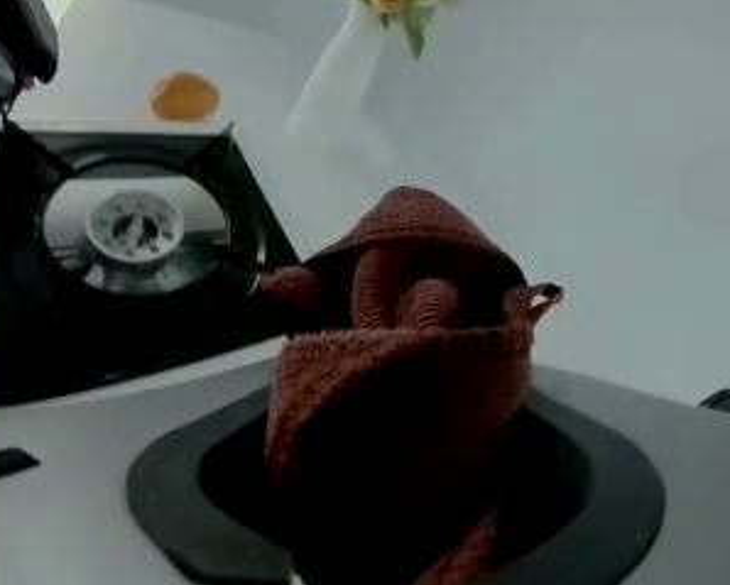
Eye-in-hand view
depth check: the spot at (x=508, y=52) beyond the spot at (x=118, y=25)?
yes
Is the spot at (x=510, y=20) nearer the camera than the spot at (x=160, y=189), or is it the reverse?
the spot at (x=160, y=189)
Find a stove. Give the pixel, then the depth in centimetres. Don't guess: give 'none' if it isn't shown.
(x=106, y=245), 22 centimetres
